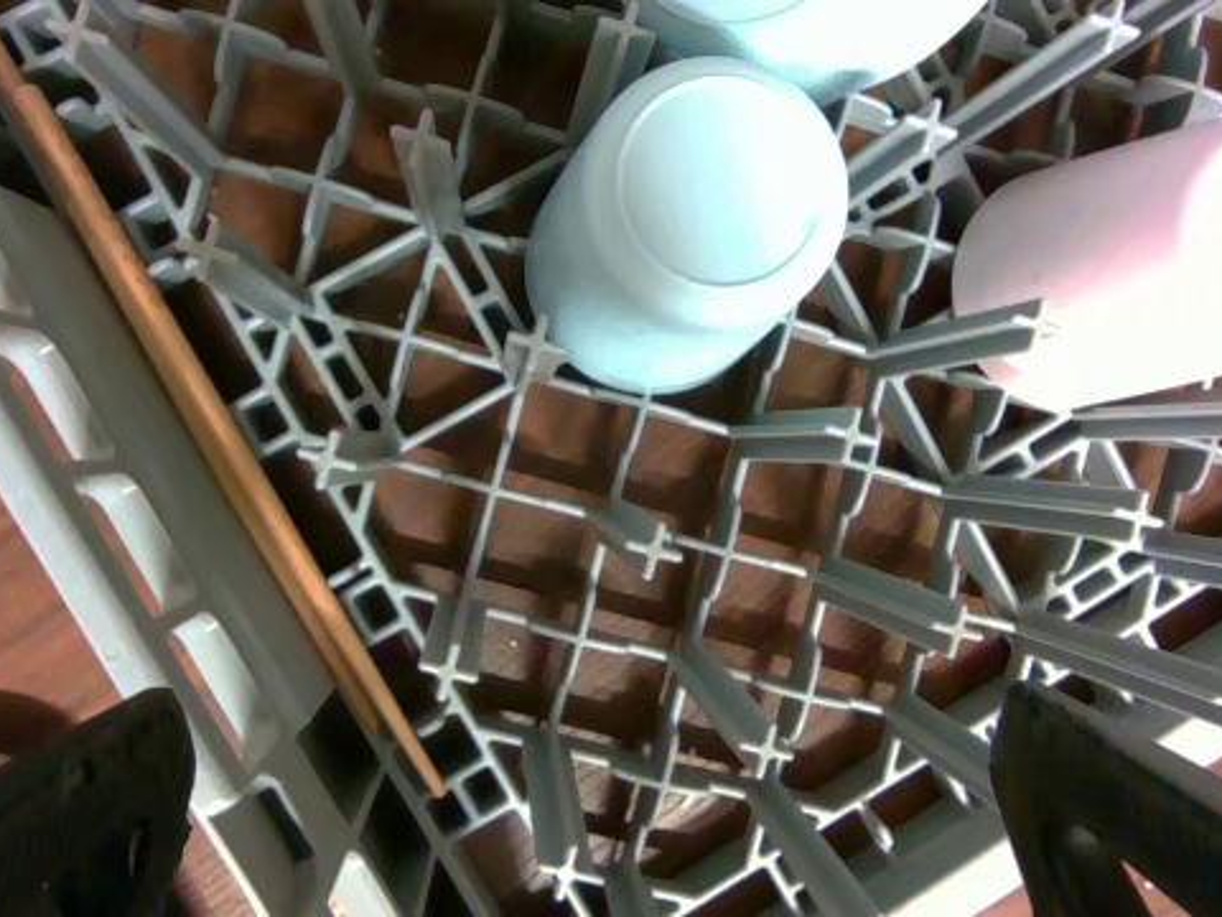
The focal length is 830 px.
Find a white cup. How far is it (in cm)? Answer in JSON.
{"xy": [1192, 243], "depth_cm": 18.5}
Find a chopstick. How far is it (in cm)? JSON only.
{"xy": [202, 419], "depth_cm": 24.0}
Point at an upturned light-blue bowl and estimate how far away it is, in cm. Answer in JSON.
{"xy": [696, 177], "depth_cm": 16.9}
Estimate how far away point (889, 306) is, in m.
0.276
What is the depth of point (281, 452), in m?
0.264
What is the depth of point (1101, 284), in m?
0.205
